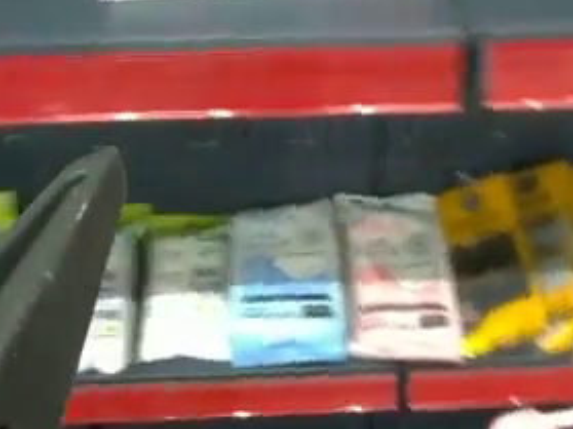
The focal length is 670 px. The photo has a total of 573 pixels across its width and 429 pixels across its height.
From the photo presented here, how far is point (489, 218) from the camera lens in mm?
792

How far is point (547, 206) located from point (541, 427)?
406 millimetres

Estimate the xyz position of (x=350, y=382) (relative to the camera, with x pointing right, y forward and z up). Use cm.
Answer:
(6.7, 70.5, -17.4)

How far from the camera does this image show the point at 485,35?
0.372 m

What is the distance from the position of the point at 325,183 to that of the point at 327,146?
54 mm

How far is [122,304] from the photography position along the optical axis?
74.5 cm

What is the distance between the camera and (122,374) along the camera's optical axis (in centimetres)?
71.0

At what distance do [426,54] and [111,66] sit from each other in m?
0.176

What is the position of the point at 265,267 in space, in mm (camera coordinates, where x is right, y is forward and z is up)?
(-22, 740, -57)

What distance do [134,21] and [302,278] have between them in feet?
1.302

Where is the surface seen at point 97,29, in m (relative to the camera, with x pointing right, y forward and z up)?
(-0.107, 0.387, 0.106)

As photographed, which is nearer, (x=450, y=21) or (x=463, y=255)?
(x=450, y=21)

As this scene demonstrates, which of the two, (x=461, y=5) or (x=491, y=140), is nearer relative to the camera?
(x=461, y=5)

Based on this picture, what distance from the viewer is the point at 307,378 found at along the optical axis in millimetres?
703

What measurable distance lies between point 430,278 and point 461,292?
38 millimetres

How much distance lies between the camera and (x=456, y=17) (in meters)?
0.386

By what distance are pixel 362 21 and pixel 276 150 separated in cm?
43.8

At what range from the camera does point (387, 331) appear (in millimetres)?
697

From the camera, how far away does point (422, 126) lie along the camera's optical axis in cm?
79.7

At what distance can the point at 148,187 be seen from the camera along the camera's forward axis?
0.853 metres
